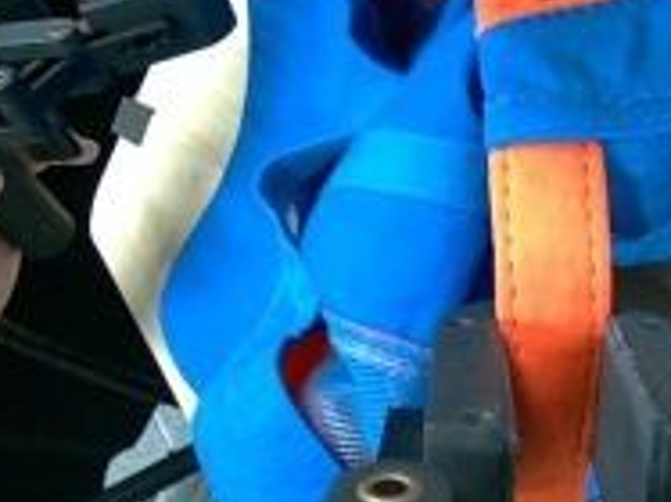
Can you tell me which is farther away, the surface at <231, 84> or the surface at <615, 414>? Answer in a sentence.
The surface at <231, 84> lies farther out.
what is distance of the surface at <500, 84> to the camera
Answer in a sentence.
I'd say 10 centimetres.
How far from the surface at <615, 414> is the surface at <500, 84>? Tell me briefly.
Around 4 centimetres, point to point.
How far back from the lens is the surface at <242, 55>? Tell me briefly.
Roughly 35 centimetres.
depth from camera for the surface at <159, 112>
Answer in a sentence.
It's roughly 42 centimetres from the lens.
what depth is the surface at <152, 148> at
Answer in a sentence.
I'd estimate 41 centimetres.
